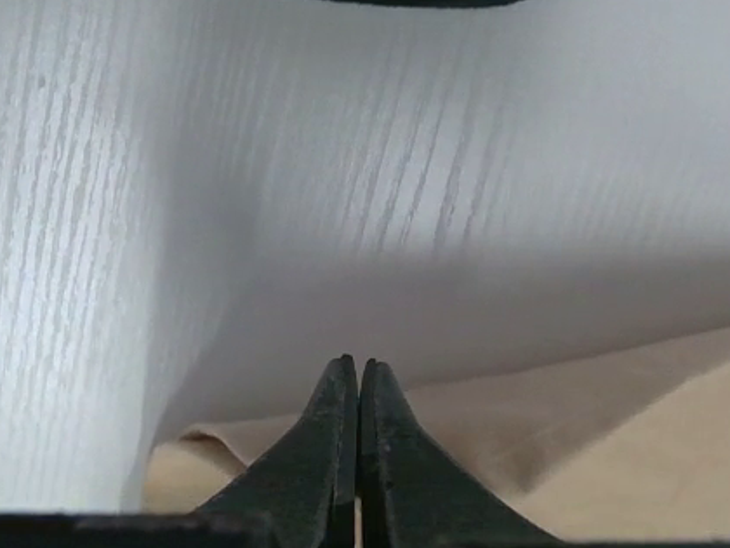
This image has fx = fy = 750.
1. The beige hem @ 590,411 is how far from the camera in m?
Maybe 0.234m.
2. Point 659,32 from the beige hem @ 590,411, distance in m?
roughly 0.113m
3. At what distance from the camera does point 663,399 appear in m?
It's about 0.240m away.
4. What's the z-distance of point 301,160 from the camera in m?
The depth is 0.187m.
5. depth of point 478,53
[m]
Looks like 0.187m.
